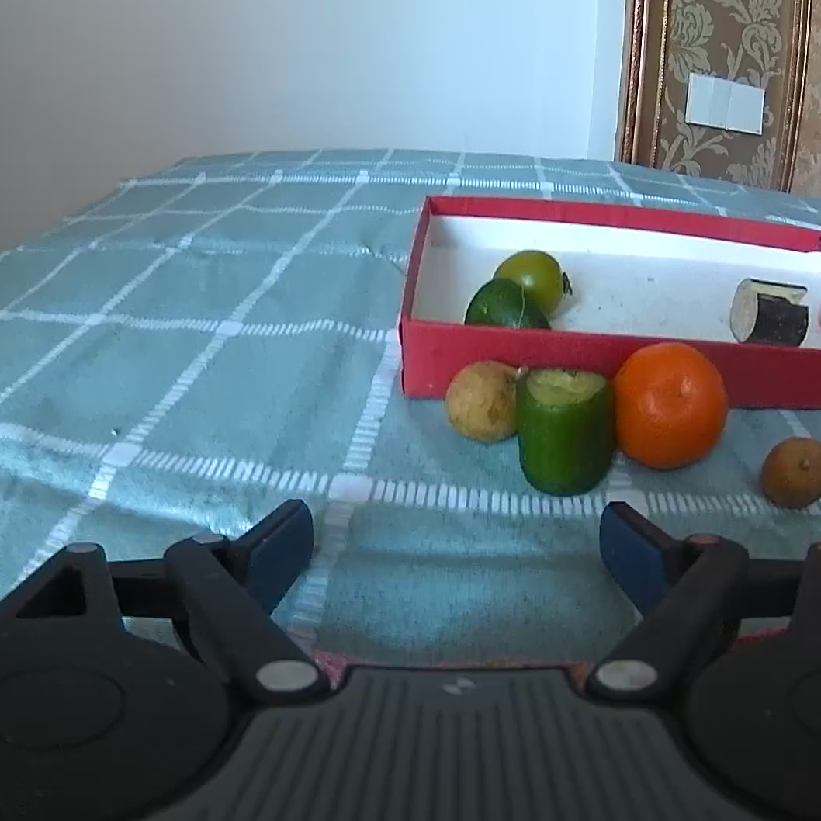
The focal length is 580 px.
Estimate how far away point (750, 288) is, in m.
0.266
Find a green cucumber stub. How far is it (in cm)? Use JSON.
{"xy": [563, 441], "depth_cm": 17.7}
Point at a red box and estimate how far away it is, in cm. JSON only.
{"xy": [764, 386], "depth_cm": 22.1}
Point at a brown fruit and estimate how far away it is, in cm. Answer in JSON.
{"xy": [795, 472], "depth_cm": 16.8}
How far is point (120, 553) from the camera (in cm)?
14.8
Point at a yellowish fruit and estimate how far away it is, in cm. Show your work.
Position in the image: (483, 399)
Edge pixels: (479, 441), (481, 361)
Size in pixels = sqrt((481 - 479)**2 + (441 - 361)**2) = 80 px
Physical size ~ 2.8 cm
Distance = focal length * physical size / size in pixels = 580 * 2.8 / 80 = 20.3 cm
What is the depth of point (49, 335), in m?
0.261
